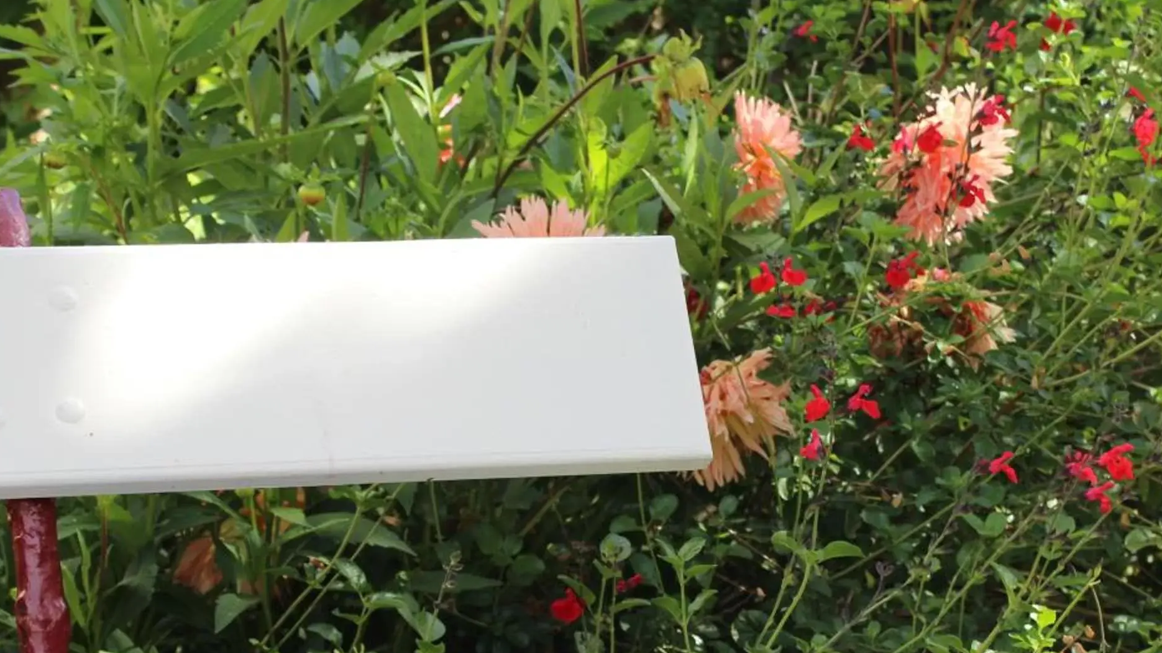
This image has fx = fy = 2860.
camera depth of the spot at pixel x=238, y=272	159.6 cm
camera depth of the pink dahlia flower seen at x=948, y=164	182.1 cm
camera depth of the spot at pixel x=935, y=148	181.5 cm
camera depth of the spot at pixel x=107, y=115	180.5 cm
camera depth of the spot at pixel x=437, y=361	162.8 cm
